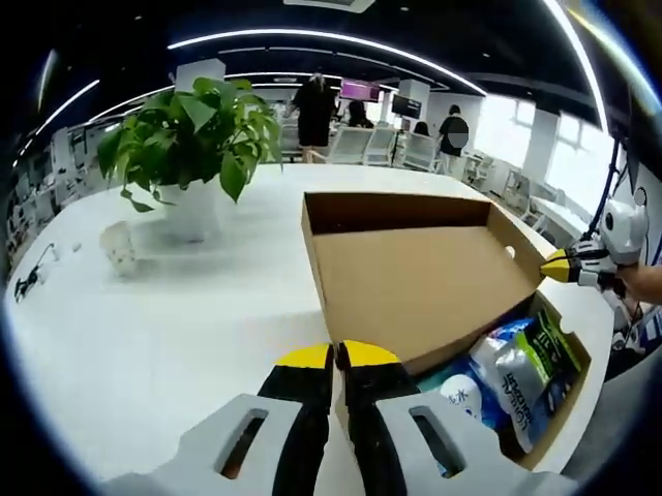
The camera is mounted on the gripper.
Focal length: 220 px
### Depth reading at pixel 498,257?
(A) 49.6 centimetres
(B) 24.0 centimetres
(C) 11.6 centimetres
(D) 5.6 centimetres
B

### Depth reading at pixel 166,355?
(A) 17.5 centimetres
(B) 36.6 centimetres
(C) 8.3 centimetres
A

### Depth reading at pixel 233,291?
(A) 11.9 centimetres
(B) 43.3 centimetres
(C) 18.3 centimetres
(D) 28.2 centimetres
D

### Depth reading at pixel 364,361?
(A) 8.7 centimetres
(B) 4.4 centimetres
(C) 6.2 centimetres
A

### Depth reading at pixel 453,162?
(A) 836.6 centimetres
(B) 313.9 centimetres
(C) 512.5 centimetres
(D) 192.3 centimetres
B

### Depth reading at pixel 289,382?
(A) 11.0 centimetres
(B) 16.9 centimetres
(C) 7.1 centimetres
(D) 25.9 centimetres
C

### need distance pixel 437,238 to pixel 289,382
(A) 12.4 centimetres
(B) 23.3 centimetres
B

